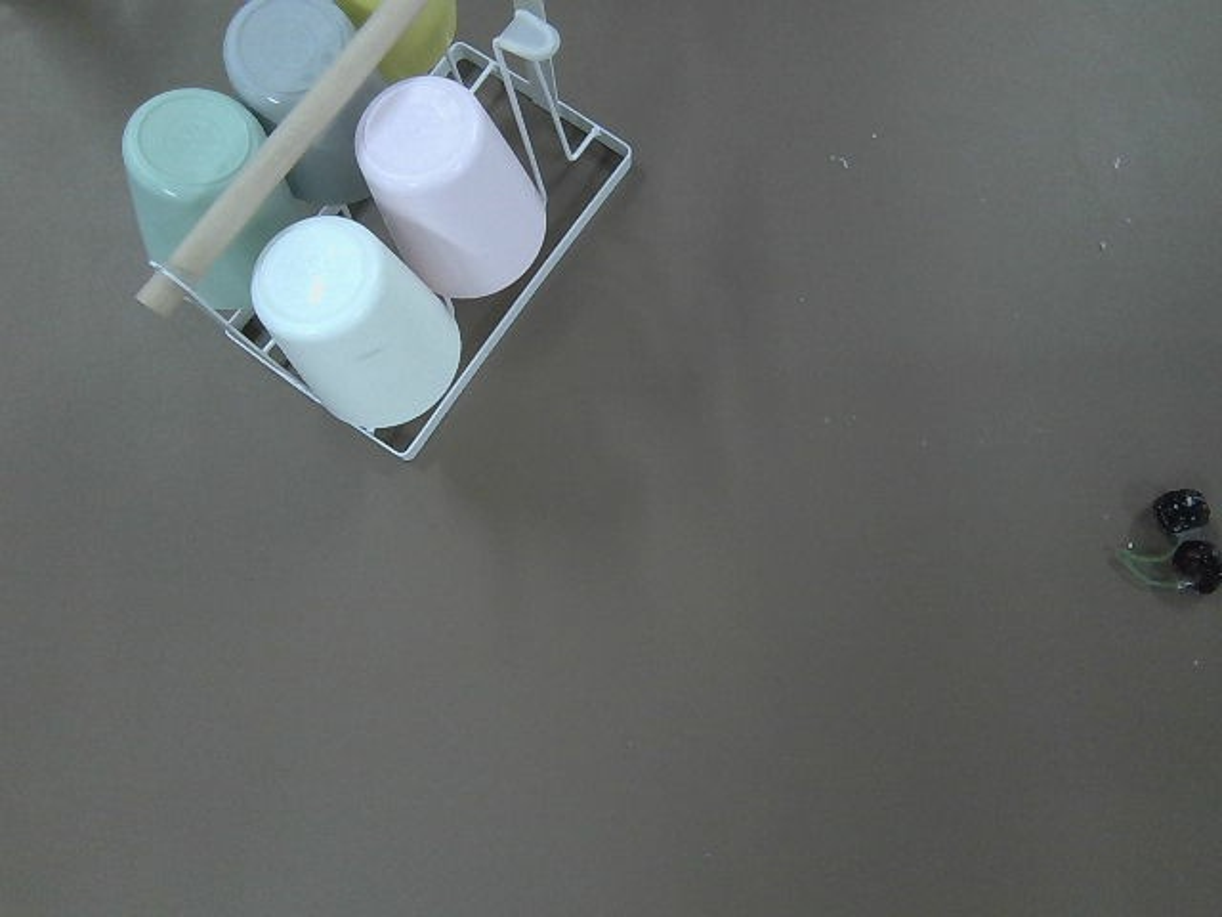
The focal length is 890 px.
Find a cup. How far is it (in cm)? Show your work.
Location: (461, 205)
Endpoints: (399, 82), (501, 287)
Apparent span = √((501 - 399)² + (287 - 82)²) = 229 px
Physical span ≈ 9.9 cm
Distance from the camera = focal length · physical span / apparent span = 890 · 9.9 / 229 = 38.5 cm
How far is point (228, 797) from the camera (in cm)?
46.9
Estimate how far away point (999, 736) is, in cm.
47.0
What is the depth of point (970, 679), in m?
0.476
